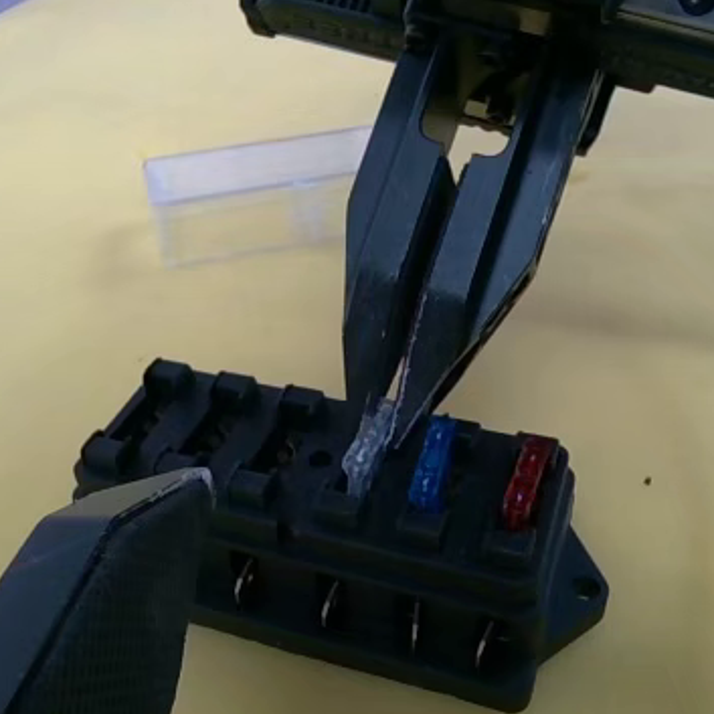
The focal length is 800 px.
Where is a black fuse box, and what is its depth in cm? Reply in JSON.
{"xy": [454, 603], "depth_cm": 13.3}
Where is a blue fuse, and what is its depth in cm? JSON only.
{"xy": [427, 494], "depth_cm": 13.9}
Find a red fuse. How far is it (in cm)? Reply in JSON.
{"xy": [539, 448], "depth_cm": 14.2}
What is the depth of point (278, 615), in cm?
14.7
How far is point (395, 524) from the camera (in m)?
0.138
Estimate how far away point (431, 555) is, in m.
0.135
